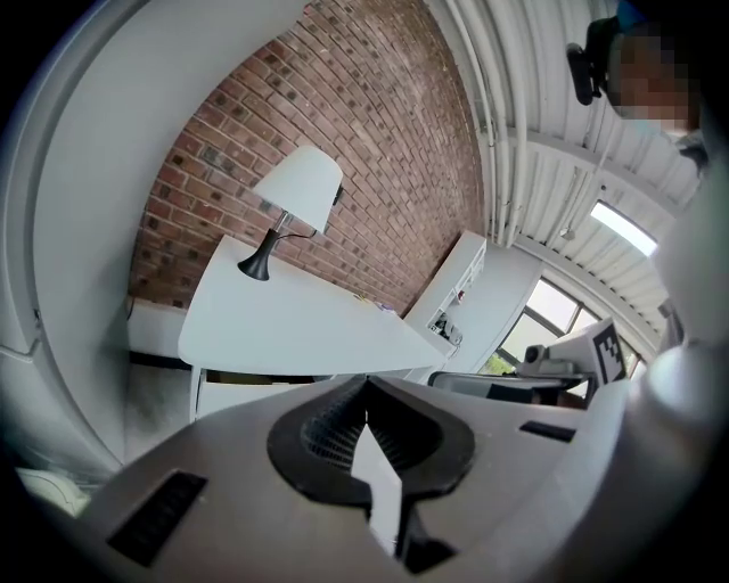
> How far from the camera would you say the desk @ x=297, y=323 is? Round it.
0.38 m
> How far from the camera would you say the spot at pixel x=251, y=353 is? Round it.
0.22 m
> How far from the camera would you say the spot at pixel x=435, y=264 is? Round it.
1.89 m
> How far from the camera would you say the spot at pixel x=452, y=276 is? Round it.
1.75 m
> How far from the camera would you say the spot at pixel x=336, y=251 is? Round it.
0.95 m
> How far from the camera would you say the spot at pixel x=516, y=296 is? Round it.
2.30 m
